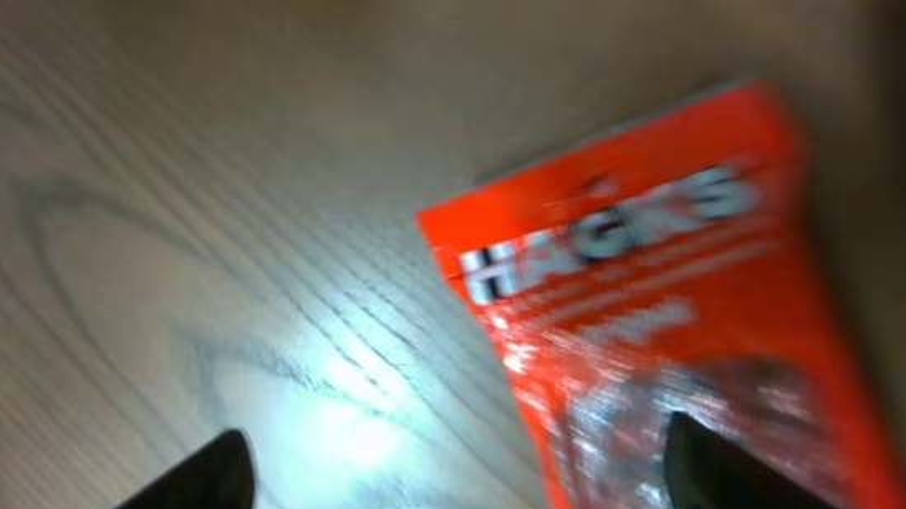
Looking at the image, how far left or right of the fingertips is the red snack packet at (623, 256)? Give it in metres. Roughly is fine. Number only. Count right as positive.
0.05
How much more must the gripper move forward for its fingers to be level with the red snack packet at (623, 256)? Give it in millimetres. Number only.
75
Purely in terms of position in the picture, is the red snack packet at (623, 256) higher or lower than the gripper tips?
higher
